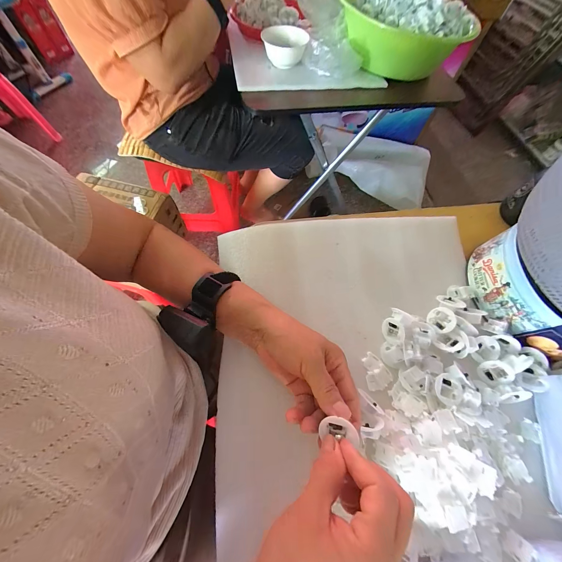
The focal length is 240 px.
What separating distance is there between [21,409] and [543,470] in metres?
0.47

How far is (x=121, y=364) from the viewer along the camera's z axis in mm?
186

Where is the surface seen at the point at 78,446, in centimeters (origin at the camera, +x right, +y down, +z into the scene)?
(-13.5, 11.0, 15.9)

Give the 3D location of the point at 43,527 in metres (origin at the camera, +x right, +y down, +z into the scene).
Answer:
(-0.138, 0.143, 0.139)

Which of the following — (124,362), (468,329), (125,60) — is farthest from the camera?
(125,60)

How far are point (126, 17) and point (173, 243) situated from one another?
0.50 meters

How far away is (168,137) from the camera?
0.68 meters

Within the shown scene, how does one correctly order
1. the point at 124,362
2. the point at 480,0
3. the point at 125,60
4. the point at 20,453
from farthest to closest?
1. the point at 480,0
2. the point at 125,60
3. the point at 124,362
4. the point at 20,453

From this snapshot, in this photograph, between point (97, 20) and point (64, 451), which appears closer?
point (64, 451)

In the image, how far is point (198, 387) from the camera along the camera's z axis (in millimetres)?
355

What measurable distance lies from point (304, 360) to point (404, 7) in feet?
2.89

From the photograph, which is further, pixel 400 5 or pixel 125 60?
pixel 400 5

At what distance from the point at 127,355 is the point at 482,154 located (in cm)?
222.9

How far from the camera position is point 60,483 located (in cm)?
14.7

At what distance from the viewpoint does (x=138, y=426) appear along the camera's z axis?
204mm

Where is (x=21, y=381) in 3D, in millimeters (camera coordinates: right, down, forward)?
(-153, 59, 140)

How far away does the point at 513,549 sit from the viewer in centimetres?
22.2

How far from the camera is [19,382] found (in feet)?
0.46

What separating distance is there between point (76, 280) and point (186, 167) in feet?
2.38

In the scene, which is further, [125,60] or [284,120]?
[284,120]

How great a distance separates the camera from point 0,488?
0.427ft

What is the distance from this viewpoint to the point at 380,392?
275 mm

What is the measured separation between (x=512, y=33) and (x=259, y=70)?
1.92 metres
